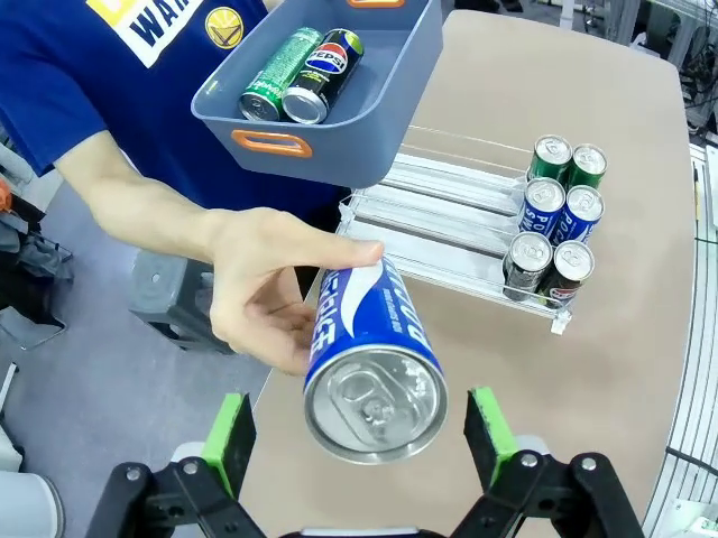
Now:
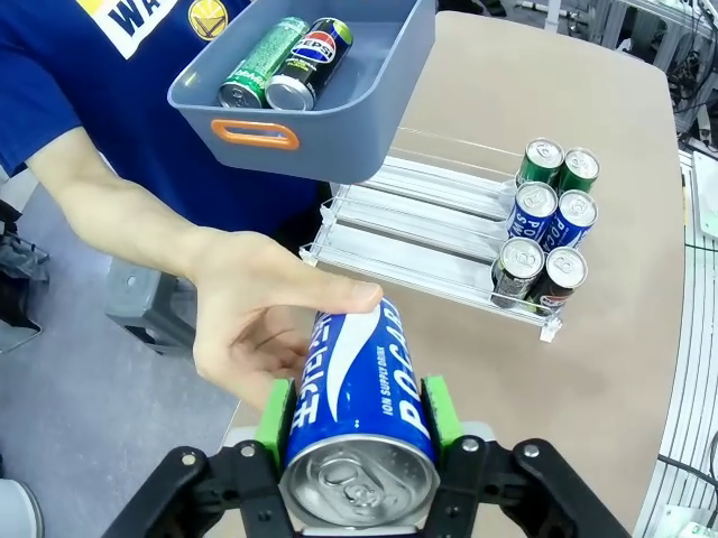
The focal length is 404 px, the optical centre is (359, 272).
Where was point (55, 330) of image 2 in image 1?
[80, 327]
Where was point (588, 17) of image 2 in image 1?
[604, 11]
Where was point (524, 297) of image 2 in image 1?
[535, 290]
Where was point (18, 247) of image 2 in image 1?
[42, 246]
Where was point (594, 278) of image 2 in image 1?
[602, 272]
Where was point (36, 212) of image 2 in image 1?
[60, 211]
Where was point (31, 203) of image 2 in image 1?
[55, 202]
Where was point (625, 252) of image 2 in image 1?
[635, 246]
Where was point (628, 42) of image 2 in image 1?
[643, 35]
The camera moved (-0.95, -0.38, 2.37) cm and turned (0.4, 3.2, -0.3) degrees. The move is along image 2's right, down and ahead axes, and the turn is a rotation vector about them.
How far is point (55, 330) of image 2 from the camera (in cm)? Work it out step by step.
Same point in image 1: (80, 327)
Lens distortion: too large to triangulate
Depth ≈ 166.3 cm
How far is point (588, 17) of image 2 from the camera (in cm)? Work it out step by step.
Same point in image 1: (604, 11)
Lens distortion: too large to triangulate
Depth ≈ 196.8 cm
